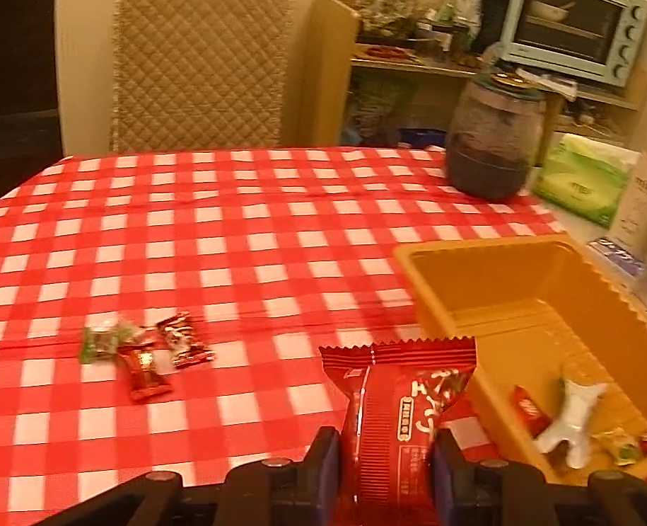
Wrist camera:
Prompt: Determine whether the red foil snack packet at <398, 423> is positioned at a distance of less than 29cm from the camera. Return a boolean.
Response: True

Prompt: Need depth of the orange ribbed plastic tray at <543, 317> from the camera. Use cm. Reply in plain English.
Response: From where the picture was taken, the orange ribbed plastic tray at <543, 317> is about 50.2cm away.

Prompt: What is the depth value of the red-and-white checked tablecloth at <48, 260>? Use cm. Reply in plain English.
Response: From the viewpoint of this photo, the red-and-white checked tablecloth at <48, 260> is 50.1cm away.

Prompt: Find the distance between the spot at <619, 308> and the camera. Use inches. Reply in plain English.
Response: The spot at <619, 308> appears at a camera distance of 17.4in.

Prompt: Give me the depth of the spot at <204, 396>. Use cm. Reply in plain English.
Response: Relative to the camera, the spot at <204, 396> sits at a depth of 38.5cm.

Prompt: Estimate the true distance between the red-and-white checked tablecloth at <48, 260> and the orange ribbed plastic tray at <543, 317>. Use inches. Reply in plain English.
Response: The orange ribbed plastic tray at <543, 317> lies at a distance from the red-and-white checked tablecloth at <48, 260> of about 20.3in.

